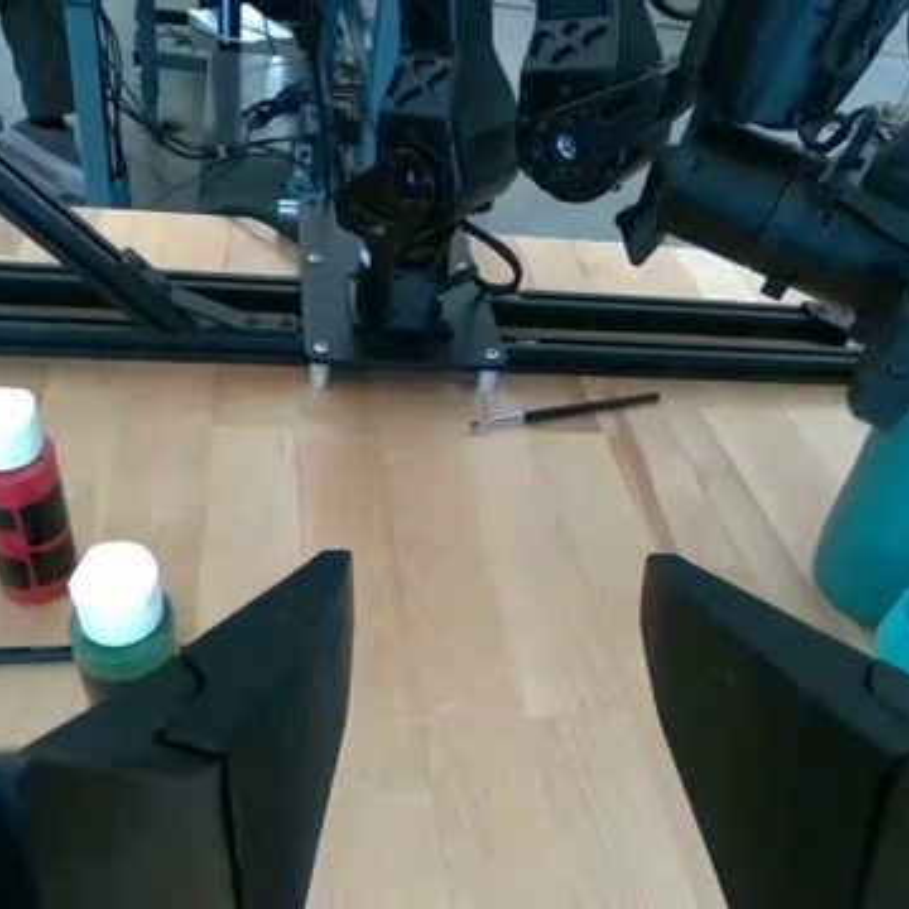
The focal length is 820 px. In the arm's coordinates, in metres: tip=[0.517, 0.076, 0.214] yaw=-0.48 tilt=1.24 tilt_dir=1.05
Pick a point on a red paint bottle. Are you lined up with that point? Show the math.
Red paint bottle: at (11, 458)
Going straight down, the gripper lands: below the picture
Gap right in the picture: about -0.154 m
Gap up in the picture: about 0.162 m
Picture right, in the arm's axes = (cos(yaw), sin(yaw)) = (cos(-0.48), sin(-0.48)) = (0.887, -0.462)
Picture up, in the arm's axes = (-sin(yaw), cos(yaw)) = (0.462, 0.887)
Move = gap right * picture right + gap up * picture up = -0.154 * (0.887, -0.462) + 0.162 * (0.462, 0.887) = (-0.062, 0.215) m
Goal = tip + move = (0.517, 0.076) + (-0.062, 0.215) = (0.455, 0.291) m
Distance to move = sqrt((-0.062)^2 + 0.215^2) = 0.224 m
Lined up (within 0.02 m)? 0.224 >= 0.02, so no
